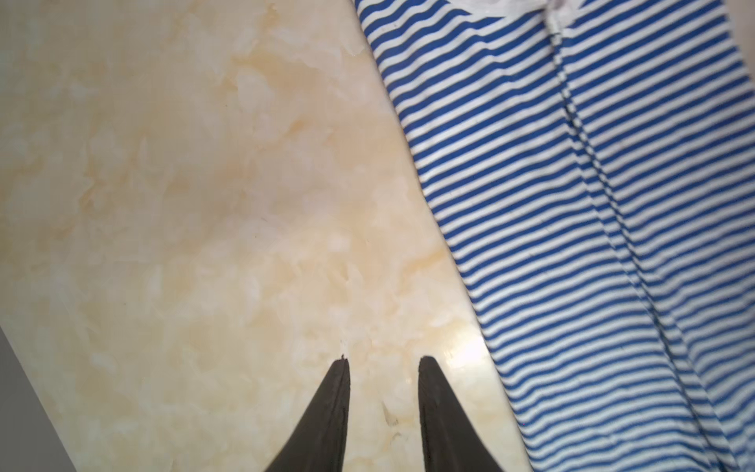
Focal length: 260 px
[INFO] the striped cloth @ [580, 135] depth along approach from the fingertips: 0.120 m
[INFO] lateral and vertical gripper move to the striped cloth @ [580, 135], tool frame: 0.135 m to the right; 0.060 m up
